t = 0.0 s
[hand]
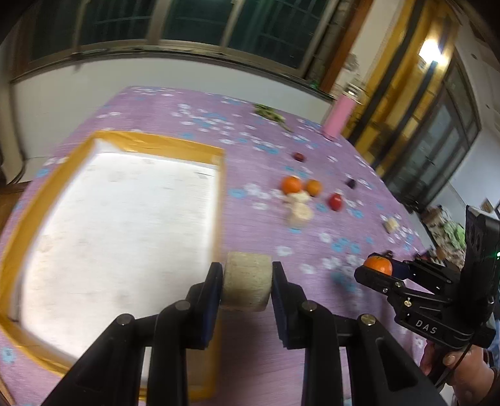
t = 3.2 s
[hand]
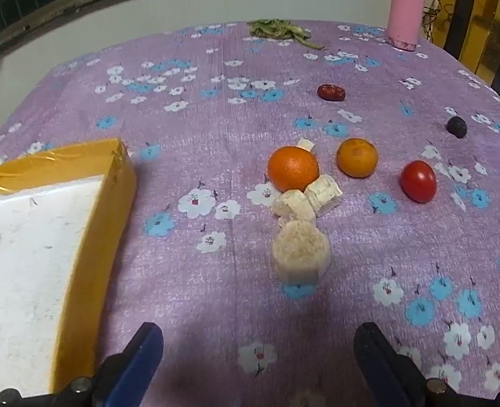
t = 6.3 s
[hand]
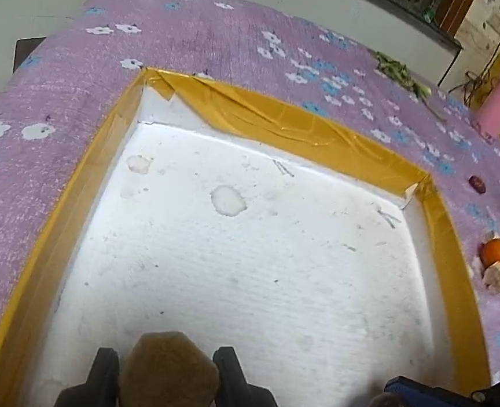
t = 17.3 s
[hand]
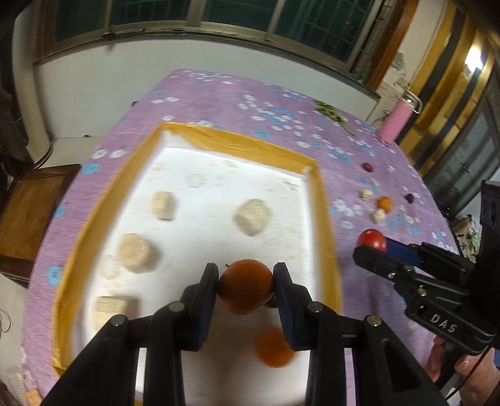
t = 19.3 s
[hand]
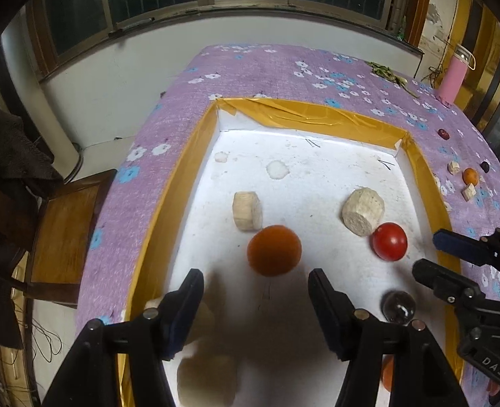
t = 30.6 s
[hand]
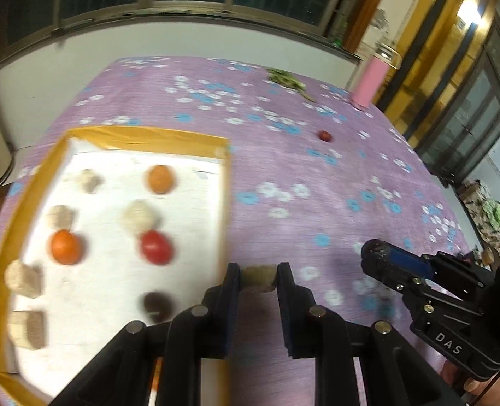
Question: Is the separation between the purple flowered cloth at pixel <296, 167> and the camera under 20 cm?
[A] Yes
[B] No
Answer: B

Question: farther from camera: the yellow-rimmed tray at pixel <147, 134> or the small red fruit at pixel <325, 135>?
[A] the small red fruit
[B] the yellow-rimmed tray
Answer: A

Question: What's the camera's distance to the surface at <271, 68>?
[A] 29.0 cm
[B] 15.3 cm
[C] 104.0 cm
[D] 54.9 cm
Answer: D

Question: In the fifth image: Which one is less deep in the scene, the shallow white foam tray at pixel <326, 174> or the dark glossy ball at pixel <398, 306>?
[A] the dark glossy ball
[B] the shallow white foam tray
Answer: A

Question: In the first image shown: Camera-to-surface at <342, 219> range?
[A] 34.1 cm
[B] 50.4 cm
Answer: A

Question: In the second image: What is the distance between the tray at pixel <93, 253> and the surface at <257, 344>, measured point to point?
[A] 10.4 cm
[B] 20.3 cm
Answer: A

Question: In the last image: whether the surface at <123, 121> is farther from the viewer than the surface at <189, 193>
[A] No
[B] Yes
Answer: B

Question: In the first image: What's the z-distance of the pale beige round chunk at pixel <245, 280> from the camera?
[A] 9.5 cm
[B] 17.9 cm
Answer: A

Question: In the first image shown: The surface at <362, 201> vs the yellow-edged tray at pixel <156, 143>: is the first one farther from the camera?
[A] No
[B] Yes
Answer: B

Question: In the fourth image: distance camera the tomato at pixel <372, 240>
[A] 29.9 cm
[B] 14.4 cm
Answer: B

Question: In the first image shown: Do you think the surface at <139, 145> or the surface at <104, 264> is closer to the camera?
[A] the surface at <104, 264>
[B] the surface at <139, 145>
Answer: A

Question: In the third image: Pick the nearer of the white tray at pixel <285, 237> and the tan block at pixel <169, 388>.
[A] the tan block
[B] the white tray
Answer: A

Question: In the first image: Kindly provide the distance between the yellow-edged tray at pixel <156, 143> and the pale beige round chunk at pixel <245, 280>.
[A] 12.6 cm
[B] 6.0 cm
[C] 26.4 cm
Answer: C

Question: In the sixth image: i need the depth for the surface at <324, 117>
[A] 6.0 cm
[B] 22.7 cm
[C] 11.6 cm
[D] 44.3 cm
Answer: D

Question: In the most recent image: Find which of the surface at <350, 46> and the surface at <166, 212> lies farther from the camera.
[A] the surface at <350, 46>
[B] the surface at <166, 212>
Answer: A

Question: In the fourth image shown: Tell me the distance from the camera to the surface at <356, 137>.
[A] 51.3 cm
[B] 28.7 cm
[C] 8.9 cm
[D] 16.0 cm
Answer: A

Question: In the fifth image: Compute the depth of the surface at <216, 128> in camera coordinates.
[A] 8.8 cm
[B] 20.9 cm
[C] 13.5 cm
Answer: B

